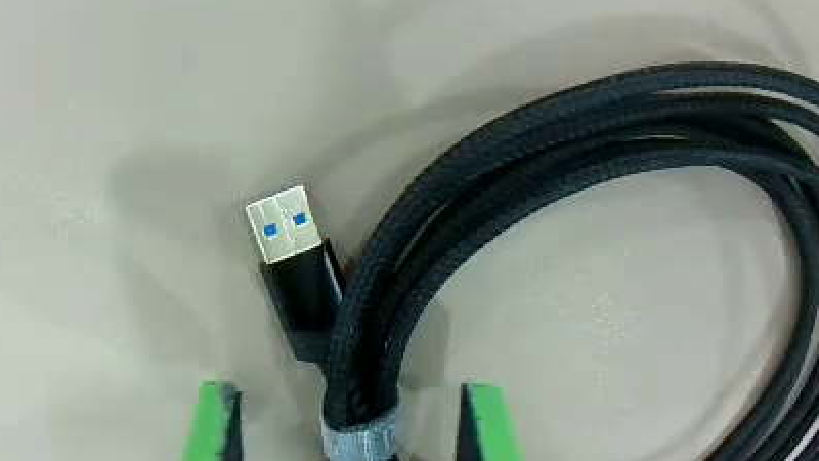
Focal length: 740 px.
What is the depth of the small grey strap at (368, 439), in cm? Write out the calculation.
Physical size ≈ 1.5 cm
Opposite edges: (325, 447), (397, 435)
Apparent size = √((397 − 325)² + (447 − 435)²) = 73 px
Depth = focal length × physical size ÷ apparent size = 740 × 1.5 ÷ 73 = 15.2 cm
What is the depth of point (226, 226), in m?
0.145
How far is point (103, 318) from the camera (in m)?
0.152
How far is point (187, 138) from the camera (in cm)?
13.7
